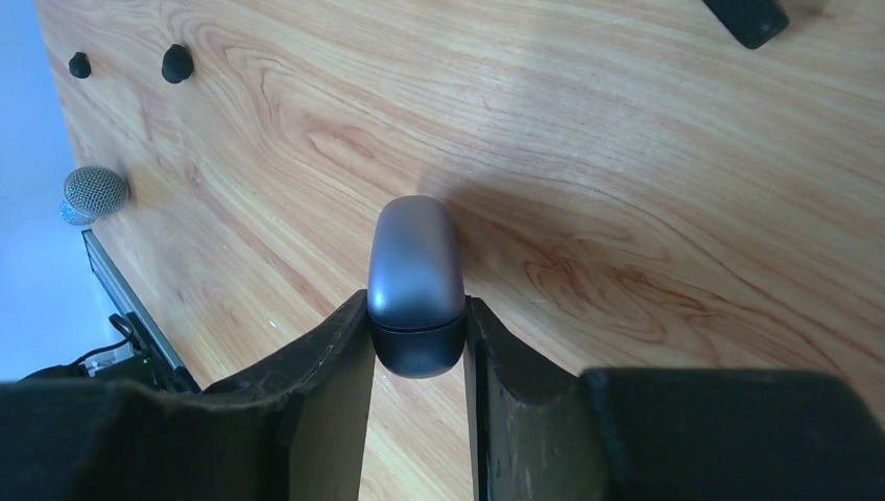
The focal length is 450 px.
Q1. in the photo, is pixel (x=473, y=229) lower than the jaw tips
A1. No

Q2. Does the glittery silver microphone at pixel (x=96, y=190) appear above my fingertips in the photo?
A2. Yes

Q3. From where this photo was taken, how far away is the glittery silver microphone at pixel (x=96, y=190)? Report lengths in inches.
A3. 16.9 in

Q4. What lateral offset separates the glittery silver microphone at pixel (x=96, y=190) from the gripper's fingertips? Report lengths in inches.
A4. Left by 12.8 in

